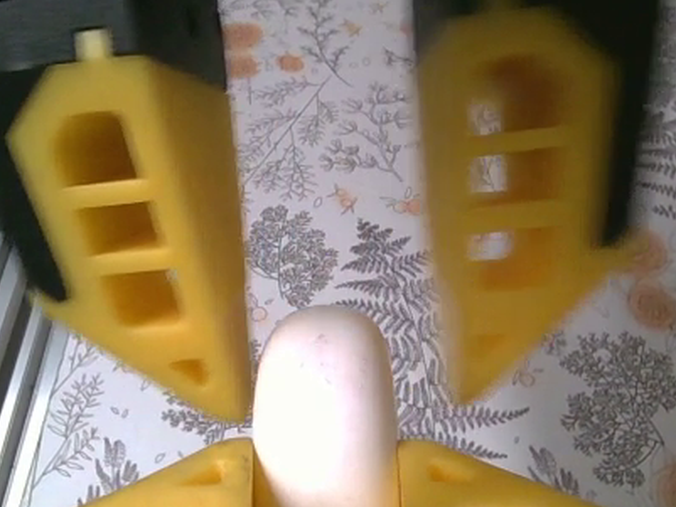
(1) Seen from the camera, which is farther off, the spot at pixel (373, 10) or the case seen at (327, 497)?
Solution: The spot at pixel (373, 10).
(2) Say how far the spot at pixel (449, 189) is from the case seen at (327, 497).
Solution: Roughly 42mm.
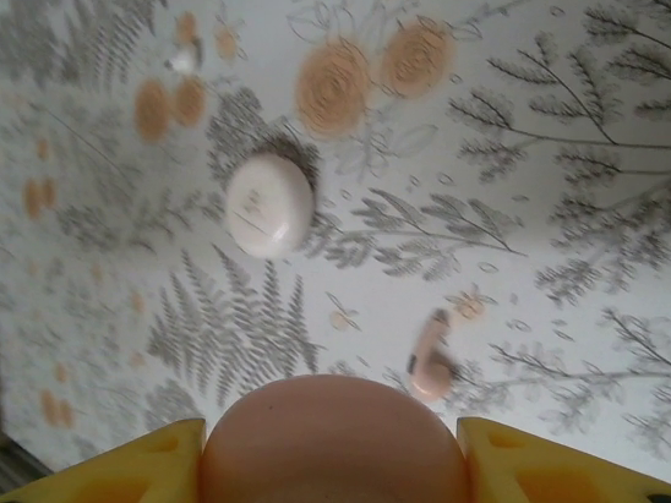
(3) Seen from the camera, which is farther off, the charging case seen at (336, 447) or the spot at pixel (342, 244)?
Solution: The spot at pixel (342, 244).
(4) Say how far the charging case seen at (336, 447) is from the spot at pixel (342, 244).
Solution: Roughly 149mm.
